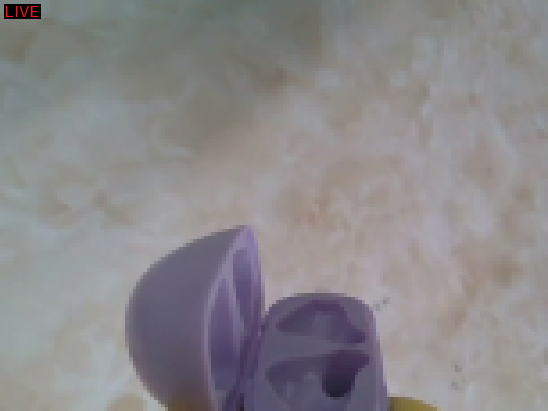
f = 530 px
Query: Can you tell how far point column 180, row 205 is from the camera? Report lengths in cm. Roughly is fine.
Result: around 28cm
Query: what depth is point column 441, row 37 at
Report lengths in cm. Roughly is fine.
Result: around 41cm
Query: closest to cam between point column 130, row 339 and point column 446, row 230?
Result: point column 130, row 339
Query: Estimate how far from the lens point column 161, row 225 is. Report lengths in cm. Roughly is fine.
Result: around 28cm
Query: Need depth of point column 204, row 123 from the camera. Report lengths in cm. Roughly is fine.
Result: around 30cm
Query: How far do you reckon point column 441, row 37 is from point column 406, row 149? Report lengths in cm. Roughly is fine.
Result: around 11cm
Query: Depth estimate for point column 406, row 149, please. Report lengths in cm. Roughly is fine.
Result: around 36cm
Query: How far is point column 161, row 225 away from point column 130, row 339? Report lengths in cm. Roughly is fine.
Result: around 21cm
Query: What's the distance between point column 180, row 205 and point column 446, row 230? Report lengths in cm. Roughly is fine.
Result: around 18cm
